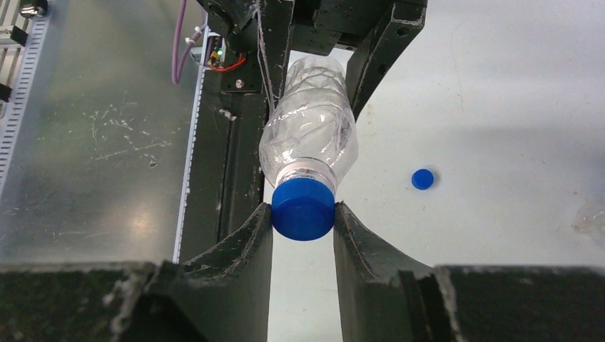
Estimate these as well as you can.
Which is farther from the spot the photo was taken from, the blue cap located at 303,197 or the bottle located at 307,149?
Answer: the bottle
In the real world, how wide is the blue cap located at 303,197?
Answer: 0.027 m
From the blue cap located at 303,197, how far is the bottle located at 307,149?
Answer: 0.042 m
